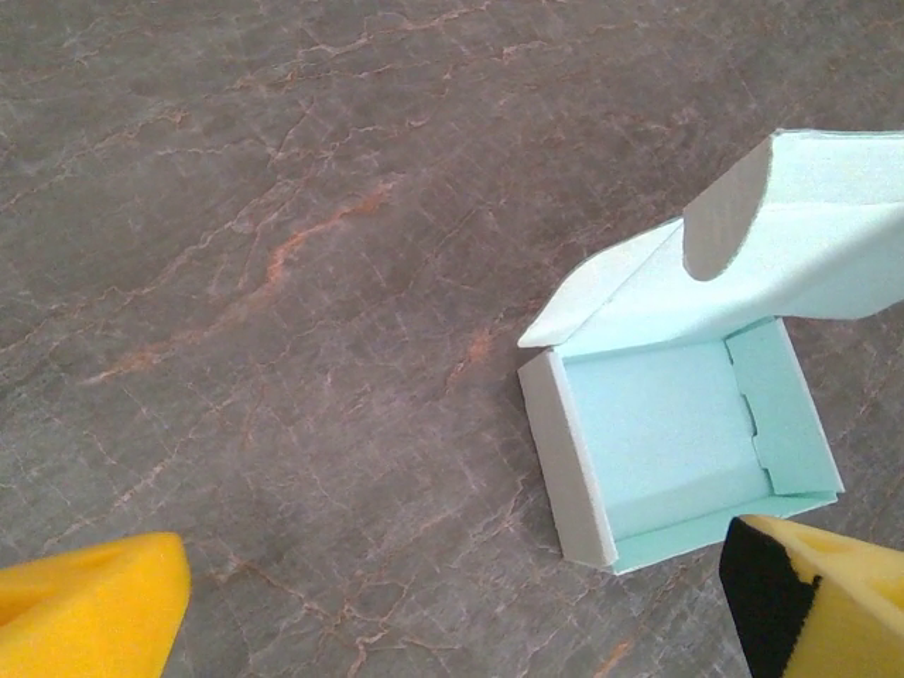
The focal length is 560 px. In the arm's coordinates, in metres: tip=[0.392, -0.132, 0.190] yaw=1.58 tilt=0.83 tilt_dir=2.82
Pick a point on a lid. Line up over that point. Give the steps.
Lid: at (812, 233)
Spot straight below the gripper: (329, 535)
Gap right in the picture ~ 0.145 m
Gap up in the picture ~ 0.101 m
Picture right, in the arm's axes = (cos(yaw), sin(yaw)) = (cos(1.58), sin(1.58)) = (-0.009, 1.000)
Picture up, in the arm's axes = (-sin(yaw), cos(yaw)) = (-1.000, -0.009)
Move = gap right * picture right + gap up * picture up = 0.145 * (-0.009, 1.000) + 0.101 * (-1.000, -0.009) = (-0.102, 0.144) m
Target = tip + move = (0.392, -0.132) + (-0.102, 0.144) = (0.290, 0.012) m
Distance to move = sqrt((-0.102)**2 + 0.144**2) = 0.176 m
Already lined up (within 0.02 m)? 0.176 >= 0.02, so no
